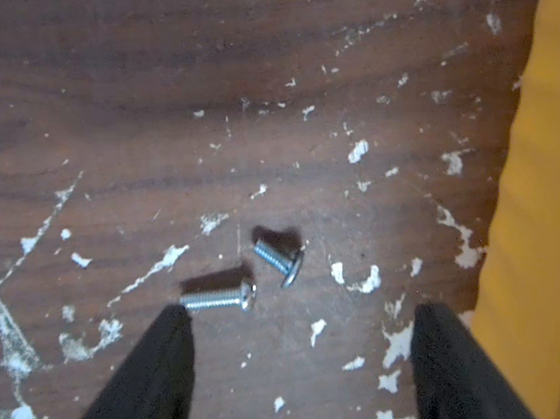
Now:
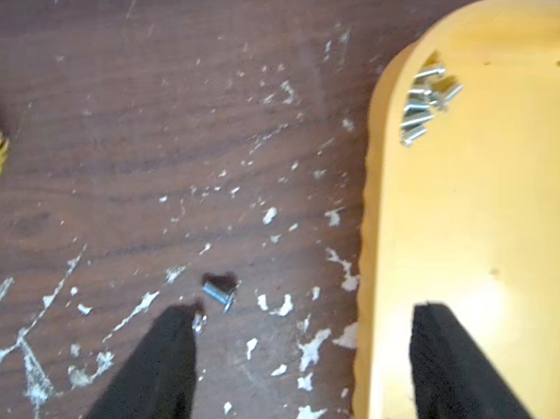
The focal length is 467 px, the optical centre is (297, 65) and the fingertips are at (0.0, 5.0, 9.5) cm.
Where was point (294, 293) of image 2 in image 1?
[384, 264]
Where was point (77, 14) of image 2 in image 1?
out of view
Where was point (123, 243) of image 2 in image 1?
[137, 174]
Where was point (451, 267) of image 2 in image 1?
out of view
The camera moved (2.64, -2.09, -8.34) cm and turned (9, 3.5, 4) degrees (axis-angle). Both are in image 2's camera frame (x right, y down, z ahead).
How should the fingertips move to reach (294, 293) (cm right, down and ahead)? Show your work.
Match in image 1: (384, 264)
Lens distortion: small
Without the rotation = (384, 264) rotated by (-9, -3.5, -4) degrees = (378, 349)
Shift in x = 378 - 294 = 84 px
Pixels from centre = 378 - 297 = 81 px
Depth = (focal length * move right - pixels from centre * move ahead) / shift = (467 * 2.64 - 81 * (-8.34)) / 84 = (1232.88 - (-675.54)) / 84 = 1908.42 / 84 = 22.7 cm
Right of the camera: about -0.2 cm
Down from the camera: about 10.4 cm
From the fingertips = (right, down, depth) - fingertips = (-0.2, 10.4, 22.7) - (0.0, 5.0, 9.5) = (-0.2, 5.4, 13.2) cm
Between the fingers? no
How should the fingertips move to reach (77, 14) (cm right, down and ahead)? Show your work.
Match in image 1: out of view, so can't triangulate
Depth by eye: about 21.5 cm
Right of the camera: about -10.1 cm
Down from the camera: about -2.2 cm
From the fingertips = (right, down, depth) - fingertips = (-10.1, -2.2, 21.5) - (0.0, 5.0, 9.5) = (-10.1, -7.2, 12.0) cm
Between the fingers? no
